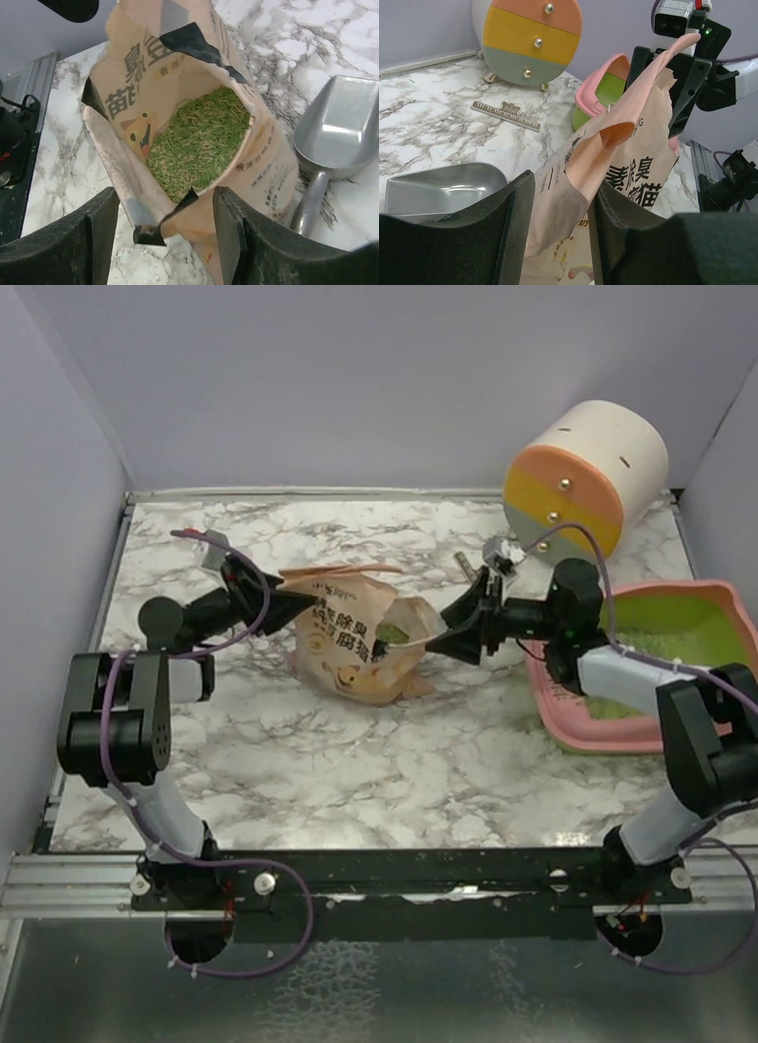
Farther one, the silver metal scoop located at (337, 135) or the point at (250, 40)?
The point at (250, 40).
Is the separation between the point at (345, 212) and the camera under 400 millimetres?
Yes.
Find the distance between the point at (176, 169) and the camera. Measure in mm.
281 millimetres.
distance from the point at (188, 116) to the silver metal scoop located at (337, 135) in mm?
175 millimetres.
